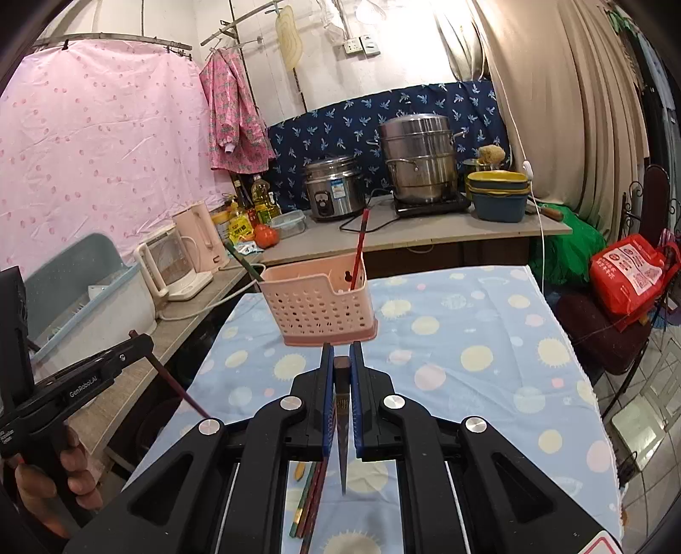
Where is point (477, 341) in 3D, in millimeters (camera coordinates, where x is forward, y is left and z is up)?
(387, -221, -89)

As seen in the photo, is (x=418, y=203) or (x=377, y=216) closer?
(x=418, y=203)

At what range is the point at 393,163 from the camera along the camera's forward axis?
2.793 feet

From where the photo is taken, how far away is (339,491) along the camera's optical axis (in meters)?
0.239

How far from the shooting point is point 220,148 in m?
1.038

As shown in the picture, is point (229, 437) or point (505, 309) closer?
point (229, 437)

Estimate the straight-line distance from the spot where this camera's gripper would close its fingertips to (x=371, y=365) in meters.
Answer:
0.301

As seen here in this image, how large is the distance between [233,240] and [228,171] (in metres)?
0.453

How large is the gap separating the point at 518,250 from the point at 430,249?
0.339m

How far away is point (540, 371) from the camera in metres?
0.292

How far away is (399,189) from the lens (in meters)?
0.916

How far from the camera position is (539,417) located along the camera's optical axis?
0.235 m

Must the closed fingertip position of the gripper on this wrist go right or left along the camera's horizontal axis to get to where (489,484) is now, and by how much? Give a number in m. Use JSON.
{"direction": "right", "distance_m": 0.031}

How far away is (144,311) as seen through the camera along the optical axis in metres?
0.531

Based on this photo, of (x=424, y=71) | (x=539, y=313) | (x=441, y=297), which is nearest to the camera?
(x=539, y=313)

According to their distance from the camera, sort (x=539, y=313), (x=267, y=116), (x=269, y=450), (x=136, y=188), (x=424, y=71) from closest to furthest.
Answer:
(x=269, y=450), (x=539, y=313), (x=136, y=188), (x=424, y=71), (x=267, y=116)

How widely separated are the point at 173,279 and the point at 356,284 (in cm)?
58.6

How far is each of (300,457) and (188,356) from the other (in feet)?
2.762

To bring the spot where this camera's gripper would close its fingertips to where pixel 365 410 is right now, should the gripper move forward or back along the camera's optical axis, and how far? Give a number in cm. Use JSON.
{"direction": "back", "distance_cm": 5.7}

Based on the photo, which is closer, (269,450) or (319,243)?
(269,450)

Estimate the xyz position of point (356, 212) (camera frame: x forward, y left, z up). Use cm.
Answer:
(108.2, -5.9, 31.4)

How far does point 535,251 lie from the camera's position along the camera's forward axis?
765mm

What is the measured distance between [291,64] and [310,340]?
121.5 cm

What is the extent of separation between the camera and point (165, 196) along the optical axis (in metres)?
0.865

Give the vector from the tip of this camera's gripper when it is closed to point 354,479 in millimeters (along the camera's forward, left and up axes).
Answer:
(121, -13, -190)

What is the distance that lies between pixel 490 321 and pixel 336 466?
345mm

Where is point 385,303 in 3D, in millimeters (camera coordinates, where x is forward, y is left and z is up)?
(553, -91, -35)
